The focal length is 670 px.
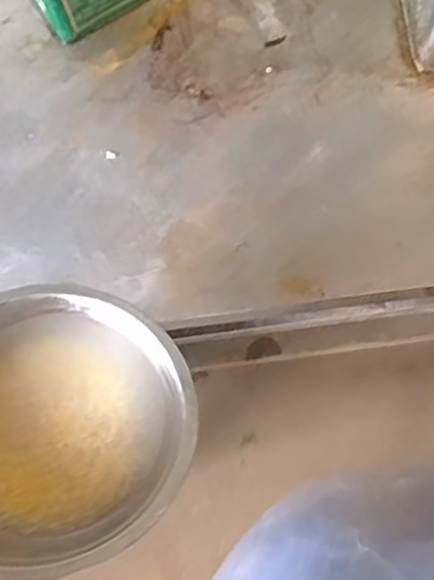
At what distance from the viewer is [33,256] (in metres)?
0.592

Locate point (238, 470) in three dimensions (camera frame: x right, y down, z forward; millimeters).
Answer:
(45, 370, 1351)

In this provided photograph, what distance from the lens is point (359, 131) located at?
1.980 feet

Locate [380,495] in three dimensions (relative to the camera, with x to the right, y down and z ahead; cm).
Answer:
(16.0, 20.1, 63.6)

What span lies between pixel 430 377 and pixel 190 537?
575 millimetres

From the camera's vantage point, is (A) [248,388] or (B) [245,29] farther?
(A) [248,388]

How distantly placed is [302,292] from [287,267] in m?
0.025

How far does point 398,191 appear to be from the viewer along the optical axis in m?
0.592

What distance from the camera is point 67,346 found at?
0.455 m

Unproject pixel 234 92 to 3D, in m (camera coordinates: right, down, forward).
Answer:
(0.018, -0.180, 0.624)

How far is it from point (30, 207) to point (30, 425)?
0.228 m

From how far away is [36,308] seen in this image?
0.452 metres

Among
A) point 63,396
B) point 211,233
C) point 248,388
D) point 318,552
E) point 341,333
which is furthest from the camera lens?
point 248,388

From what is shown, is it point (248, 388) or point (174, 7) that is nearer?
point (174, 7)

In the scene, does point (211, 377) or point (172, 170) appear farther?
point (211, 377)

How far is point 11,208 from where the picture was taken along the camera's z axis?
60.4cm

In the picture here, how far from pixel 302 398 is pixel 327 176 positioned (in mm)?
788

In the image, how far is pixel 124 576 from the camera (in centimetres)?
131.0

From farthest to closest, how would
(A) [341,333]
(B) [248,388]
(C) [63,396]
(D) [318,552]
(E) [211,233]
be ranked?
(B) [248,388], (A) [341,333], (E) [211,233], (D) [318,552], (C) [63,396]

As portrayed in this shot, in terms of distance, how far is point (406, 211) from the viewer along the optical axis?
590 millimetres

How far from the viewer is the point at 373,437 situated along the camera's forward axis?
4.170ft

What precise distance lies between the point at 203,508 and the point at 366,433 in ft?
1.191

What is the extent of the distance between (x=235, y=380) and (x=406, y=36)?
839 mm
